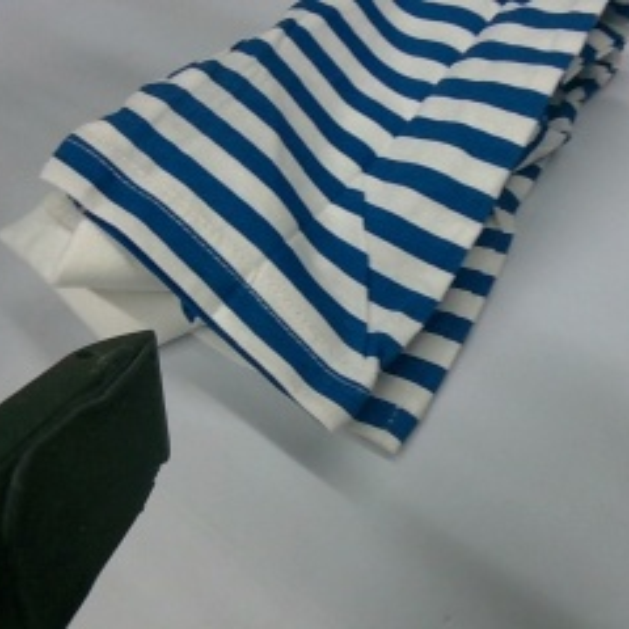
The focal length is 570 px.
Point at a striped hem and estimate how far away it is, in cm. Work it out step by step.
Position in the image: (360, 224)
Endpoints: (186, 65), (510, 247)
Span in the image = √((510 − 186)² + (247 − 65)²) = 372 px
True span ≈ 12.8 cm
Distance from the camera = focal length × true span / span in the image = 570 × 12.8 / 372 = 19.6 cm
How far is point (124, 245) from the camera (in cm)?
16.5
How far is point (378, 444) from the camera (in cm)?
16.7
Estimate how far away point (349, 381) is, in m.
0.16
